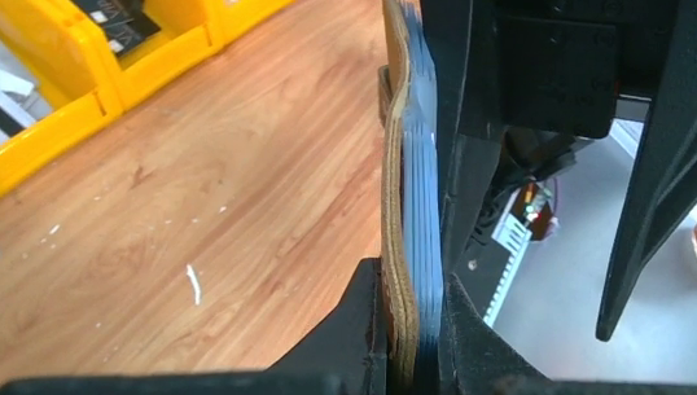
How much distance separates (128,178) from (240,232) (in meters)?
0.098

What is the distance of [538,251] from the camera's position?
651mm

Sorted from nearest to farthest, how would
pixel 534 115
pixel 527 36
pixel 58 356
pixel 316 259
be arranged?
pixel 527 36
pixel 534 115
pixel 58 356
pixel 316 259

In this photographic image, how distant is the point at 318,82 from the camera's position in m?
0.609

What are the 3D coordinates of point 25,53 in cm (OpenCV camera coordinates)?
(-25.3, -11.3, 47.5)

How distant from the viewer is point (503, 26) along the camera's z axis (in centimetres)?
18.0

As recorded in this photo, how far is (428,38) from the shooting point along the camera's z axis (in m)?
0.159

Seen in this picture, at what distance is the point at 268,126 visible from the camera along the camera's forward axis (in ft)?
1.836

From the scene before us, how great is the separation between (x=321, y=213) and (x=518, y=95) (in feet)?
1.183

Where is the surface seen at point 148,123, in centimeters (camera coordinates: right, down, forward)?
(-17.0, -6.4, 50.7)

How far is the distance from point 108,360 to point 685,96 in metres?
0.407

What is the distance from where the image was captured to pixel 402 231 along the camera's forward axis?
0.107m

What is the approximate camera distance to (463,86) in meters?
0.157

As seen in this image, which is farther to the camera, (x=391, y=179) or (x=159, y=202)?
(x=159, y=202)

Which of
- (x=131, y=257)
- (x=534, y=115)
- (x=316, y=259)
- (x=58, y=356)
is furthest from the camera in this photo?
(x=316, y=259)

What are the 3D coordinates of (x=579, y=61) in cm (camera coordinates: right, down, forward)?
(7.6, -4.5, 17.6)

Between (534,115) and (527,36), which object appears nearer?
(527,36)

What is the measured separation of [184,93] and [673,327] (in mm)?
671

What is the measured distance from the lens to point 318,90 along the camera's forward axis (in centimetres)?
60.6

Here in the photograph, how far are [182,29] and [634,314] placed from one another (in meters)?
0.620

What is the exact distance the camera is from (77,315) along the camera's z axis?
421 mm

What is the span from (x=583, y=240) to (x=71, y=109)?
1.917ft

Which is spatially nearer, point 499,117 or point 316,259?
point 499,117
